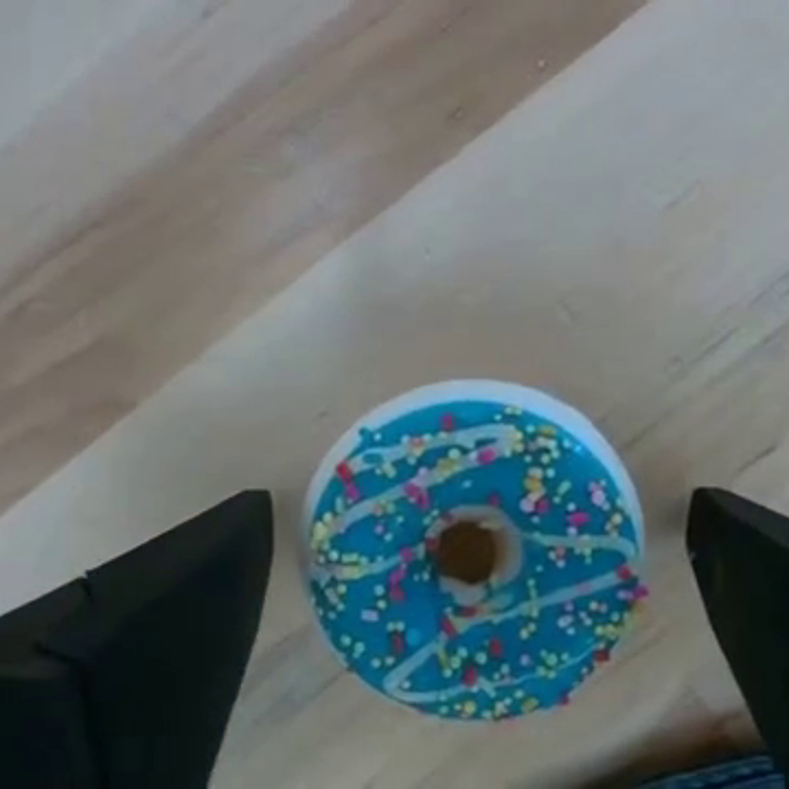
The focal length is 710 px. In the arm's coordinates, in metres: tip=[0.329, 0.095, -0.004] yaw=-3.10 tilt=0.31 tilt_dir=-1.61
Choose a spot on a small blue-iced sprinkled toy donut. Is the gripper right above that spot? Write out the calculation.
Small blue-iced sprinkled toy donut: at (474, 546)
Spot straight below the gripper: (486, 525)
Offset right in the image ≈ -0.002 m
Offset up in the image ≈ -0.002 m
Image right, in the arm's axes = (cos(yaw), sin(yaw)) = (cos(-3.10), sin(-3.10)) = (-0.999, -0.042)
Image up, in the arm's axes = (-sin(yaw), cos(yaw)) = (0.042, -0.999)
Move = offset right * image right + offset up * image up = -0.002 * (-0.999, -0.042) + (-0.002) * (0.042, -0.999) = (0.002, 0.002) m
New position = tip + move = (0.329, 0.095) + (0.002, 0.002) = (0.331, 0.097) m
Length of the move = sqrt(0.002^2 + 0.002^2) = 0.003 m
Lined up (within 0.02 m)? 0.003 < 0.02, so yes
